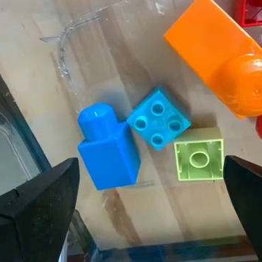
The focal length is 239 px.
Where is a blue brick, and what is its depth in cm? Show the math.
Location: (107, 148)
Edges: (91, 105), (121, 185)
Apparent span = √((121 - 91)² + (185 - 105)²) = 85 px
Physical span ≈ 6.2 cm
Depth = focal length × physical span / apparent span = 239 × 6.2 / 85 = 17.4 cm
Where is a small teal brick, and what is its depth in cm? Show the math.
Location: (157, 119)
Edges: (142, 100), (177, 136)
Apparent span = √((177 - 142)² + (136 - 100)²) = 50 px
Physical span ≈ 3.4 cm
Depth = focal length × physical span / apparent span = 239 × 3.4 / 50 = 16.3 cm
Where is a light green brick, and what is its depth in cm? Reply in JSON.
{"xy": [199, 158], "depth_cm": 16.8}
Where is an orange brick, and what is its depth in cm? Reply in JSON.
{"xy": [228, 59], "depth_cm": 11.8}
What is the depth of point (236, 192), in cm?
9.7
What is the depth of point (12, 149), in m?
0.225
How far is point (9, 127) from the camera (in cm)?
21.5
